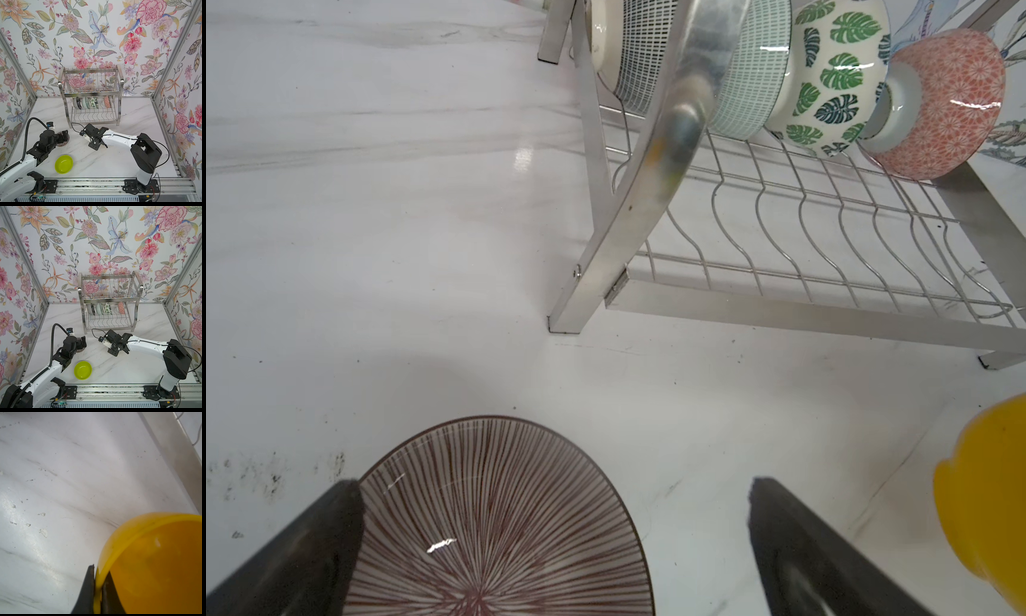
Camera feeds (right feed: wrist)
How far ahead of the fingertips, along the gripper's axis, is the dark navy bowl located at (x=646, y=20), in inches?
9.2 in

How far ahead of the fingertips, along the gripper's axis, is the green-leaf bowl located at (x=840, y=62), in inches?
10.0 in

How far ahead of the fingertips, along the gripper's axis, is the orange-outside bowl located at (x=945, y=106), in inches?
10.8 in

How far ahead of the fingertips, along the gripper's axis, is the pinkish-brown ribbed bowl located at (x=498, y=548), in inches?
1.8 in

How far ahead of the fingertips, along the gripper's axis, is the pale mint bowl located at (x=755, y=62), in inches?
9.5 in

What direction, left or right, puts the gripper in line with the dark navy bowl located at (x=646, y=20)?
Right

